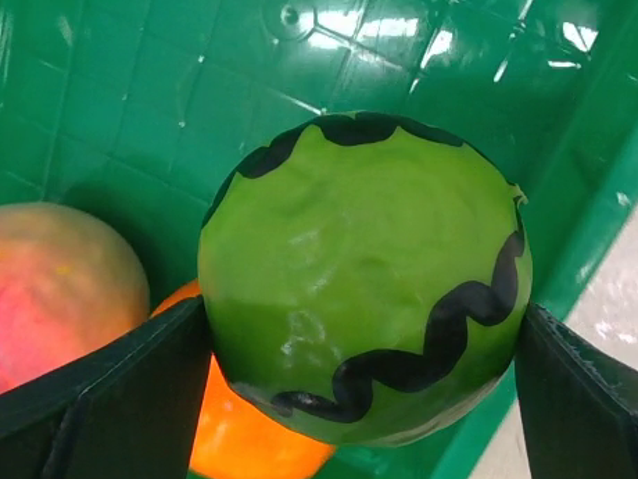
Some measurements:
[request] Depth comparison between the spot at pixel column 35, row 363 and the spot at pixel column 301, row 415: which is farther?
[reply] The spot at pixel column 35, row 363
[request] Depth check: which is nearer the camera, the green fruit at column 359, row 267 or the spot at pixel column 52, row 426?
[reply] The spot at pixel column 52, row 426
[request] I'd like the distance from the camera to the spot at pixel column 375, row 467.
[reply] 26.1 centimetres
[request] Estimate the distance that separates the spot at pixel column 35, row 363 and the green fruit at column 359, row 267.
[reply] 14.5 centimetres
